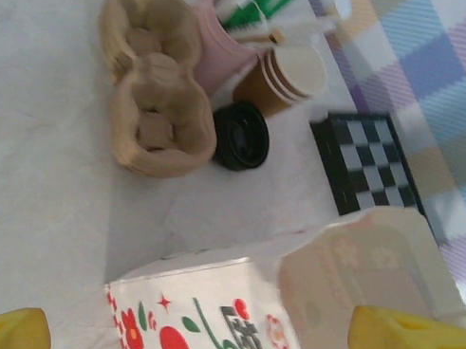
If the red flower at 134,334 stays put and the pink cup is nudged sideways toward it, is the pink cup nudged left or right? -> left
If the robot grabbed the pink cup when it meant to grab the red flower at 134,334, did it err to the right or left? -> right
